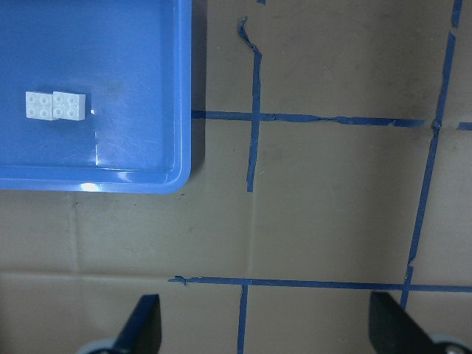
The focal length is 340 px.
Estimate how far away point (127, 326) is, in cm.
11.9
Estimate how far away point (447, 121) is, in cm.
44.5
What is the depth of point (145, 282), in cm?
50.2
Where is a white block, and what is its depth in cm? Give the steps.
Location: (68, 105)
Endpoints: (52, 104), (84, 108)
Size in pixels = √((84 - 52)² + (108 - 104)²) = 32 px
Actual size ≈ 3.7 cm
Distance from the camera = focal length × actual size / size in pixels = 340 × 3.7 / 32 = 39.3 cm
